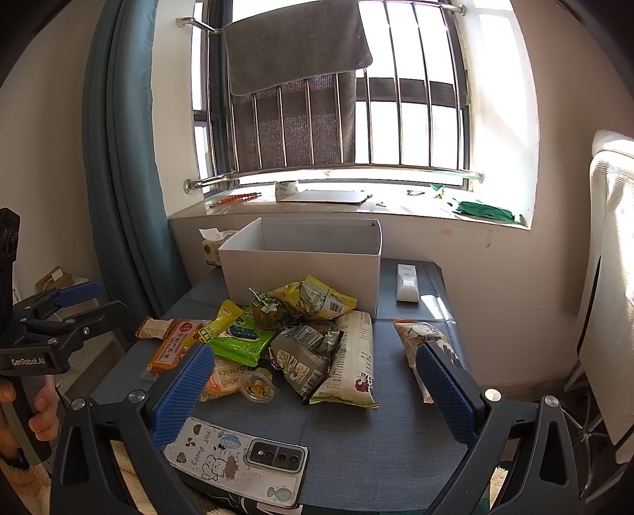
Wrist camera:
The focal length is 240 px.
> Tell me how far into the scene the spot at (182, 451) sits, measured from the camera.
19.2 centimetres
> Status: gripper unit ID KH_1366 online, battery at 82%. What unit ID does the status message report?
The reported unit ID is KH_1366.
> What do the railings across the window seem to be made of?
They seem to be made of shiny metal, probably stainless steel.
> Now determine: the spot at (144, 306) or the phone located at (238, 464), which is farther from the camera?
the spot at (144, 306)
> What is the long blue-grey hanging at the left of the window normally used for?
It is a curtain, used to block light and give privacy.
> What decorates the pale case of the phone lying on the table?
Cartoon animal drawings
